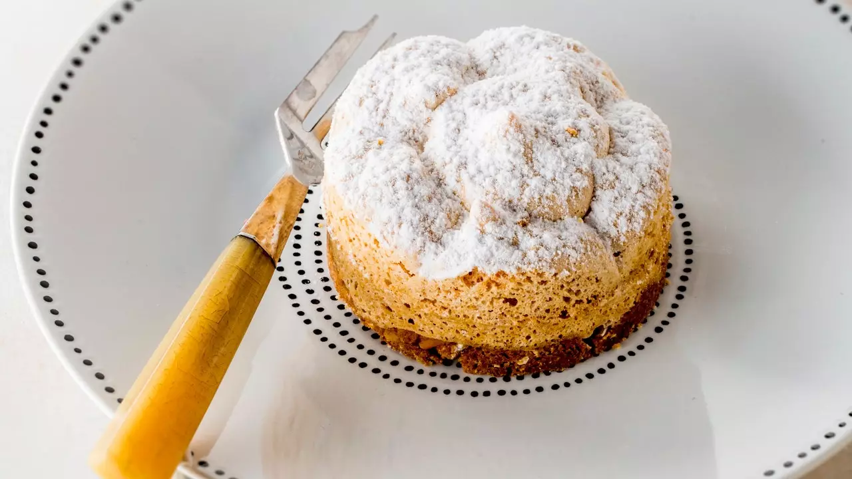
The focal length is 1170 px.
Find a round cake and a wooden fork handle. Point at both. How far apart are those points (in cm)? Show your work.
Round cake: pixel (496, 201), depth ≈ 24.6 cm
Wooden fork handle: pixel (197, 350), depth ≈ 23.8 cm
Offset in the image plane ≈ 6.8 cm
Depth offset = 24.6 − 23.8 = 0.8 cm
Distance = √(offset in the image plane² + depth offset²) = √(6.8² + 0.8²) = 6.8 cm
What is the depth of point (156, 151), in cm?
29.7
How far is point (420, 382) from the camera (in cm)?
26.9
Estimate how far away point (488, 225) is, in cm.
24.3
